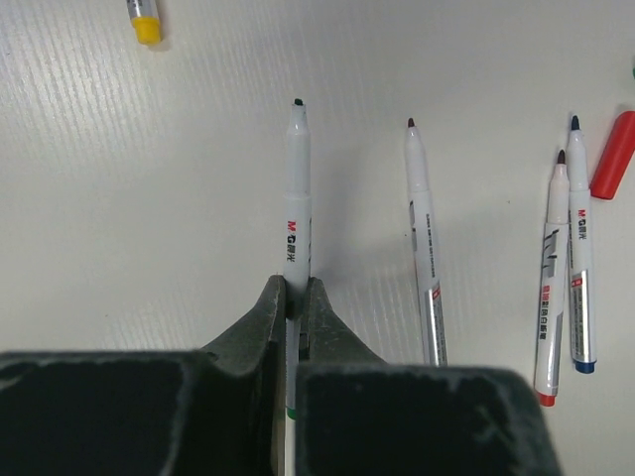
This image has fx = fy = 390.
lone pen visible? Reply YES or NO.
YES.

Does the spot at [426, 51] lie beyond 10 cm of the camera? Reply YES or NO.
YES.

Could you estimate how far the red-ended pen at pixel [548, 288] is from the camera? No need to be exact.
About 20 cm.

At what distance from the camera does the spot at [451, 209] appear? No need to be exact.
About 19 cm.

